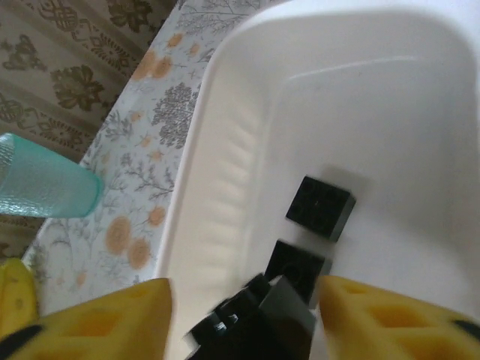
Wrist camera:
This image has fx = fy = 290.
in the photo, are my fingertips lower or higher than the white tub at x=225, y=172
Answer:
Lower
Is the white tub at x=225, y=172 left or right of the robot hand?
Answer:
Left
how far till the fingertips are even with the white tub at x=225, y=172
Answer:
Around 0.129 meters
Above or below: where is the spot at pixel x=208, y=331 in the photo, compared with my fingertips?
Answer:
Below
